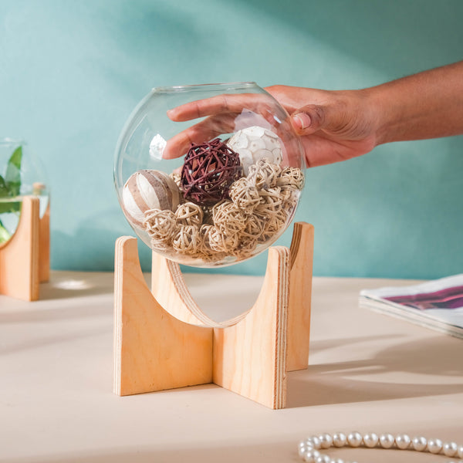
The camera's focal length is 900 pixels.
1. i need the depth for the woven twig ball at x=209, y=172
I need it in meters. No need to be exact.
0.68 meters
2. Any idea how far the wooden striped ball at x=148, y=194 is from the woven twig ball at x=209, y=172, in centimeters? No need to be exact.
5 centimeters
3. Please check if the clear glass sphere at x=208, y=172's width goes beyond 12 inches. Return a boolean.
false
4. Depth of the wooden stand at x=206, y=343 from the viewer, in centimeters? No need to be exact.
80 centimeters
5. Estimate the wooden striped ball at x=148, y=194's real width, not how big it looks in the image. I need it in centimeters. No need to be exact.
4 centimeters
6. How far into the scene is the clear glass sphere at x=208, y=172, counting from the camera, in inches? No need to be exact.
27 inches
